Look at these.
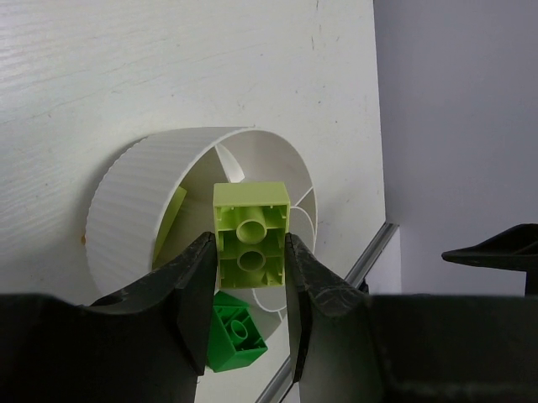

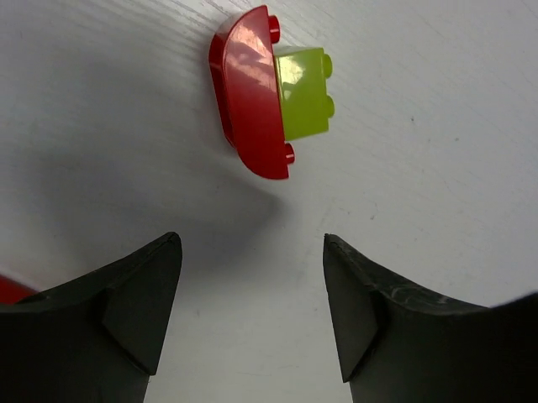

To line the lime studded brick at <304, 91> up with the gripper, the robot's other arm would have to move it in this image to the left.
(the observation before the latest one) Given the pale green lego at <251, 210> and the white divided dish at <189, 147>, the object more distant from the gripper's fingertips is the white divided dish.
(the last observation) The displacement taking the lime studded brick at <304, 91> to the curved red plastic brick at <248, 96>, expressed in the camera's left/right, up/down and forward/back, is 0.021 m to the left, 0.005 m down and 0.007 m back.
